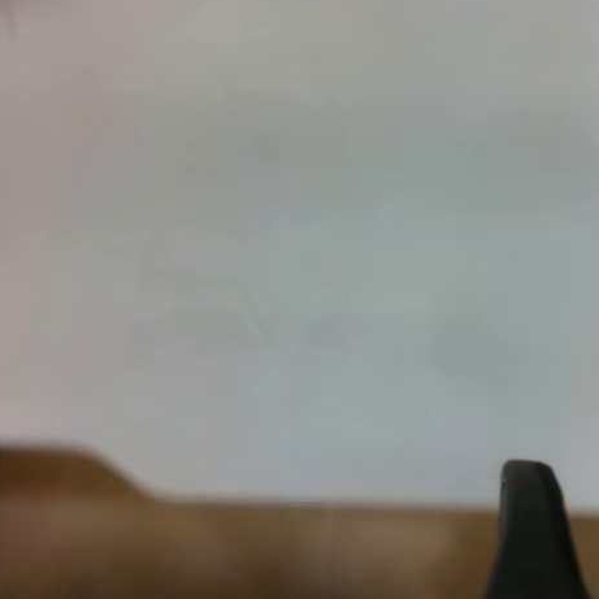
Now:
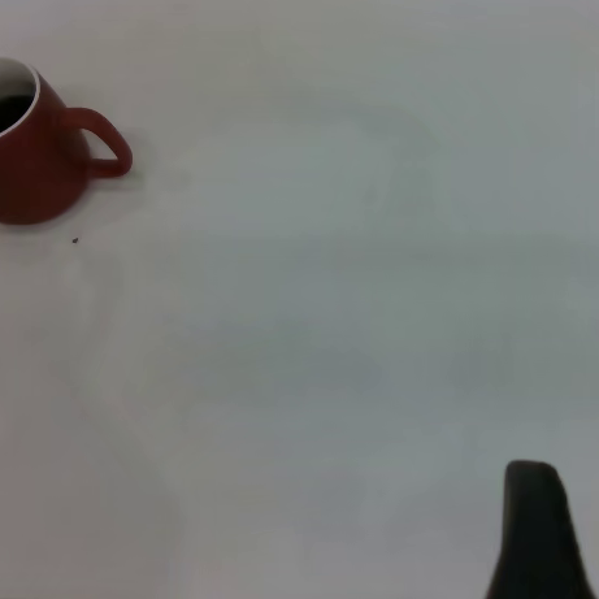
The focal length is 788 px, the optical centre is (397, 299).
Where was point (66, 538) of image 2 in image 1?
[54, 373]
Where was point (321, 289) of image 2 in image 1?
[317, 100]
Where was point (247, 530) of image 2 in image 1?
[244, 367]
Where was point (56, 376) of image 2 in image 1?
[25, 197]
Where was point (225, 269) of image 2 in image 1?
[205, 74]
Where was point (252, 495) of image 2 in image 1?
[248, 331]
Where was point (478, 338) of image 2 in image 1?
[493, 161]
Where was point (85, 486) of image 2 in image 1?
[68, 319]
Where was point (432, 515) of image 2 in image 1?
[437, 354]
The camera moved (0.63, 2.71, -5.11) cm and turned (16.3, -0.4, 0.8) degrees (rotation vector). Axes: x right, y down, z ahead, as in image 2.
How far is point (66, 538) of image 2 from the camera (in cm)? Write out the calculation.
In image 1: (54, 373)
Lens distortion: small
Corrected for the turn = (54, 373) rotated by (-16.3, 0.4, -0.8) degrees = (39, 617)
Parallax in y = 617 - 538 = 79 px
Pixels from centre = 617 - 299 = 318 px
Depth = (focal length * move down - pixels from centre * move ahead) / parallax = (788 * 2.71 - 318 * (-5.11)) / 79 = (2135.48 - (-1624.98)) / 79 = 3760.46 / 79 = 47.6 cm
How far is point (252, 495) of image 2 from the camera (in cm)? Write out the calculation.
In image 1: (248, 331)
Lens distortion: small
Corrected for the turn = (248, 331) rotated by (-16.3, 0.4, -0.8) degrees = (248, 567)
Parallax in y = 567 - 495 = 72 px
Pixels from centre = 567 - 299 = 268 px
Depth = (focal length * move down - pixels from centre * move ahead) / parallax = (788 * 2.71 - 268 * (-5.11)) / 72 = (2135.48 - (-1369.48)) / 72 = 3504.96 / 72 = 48.7 cm
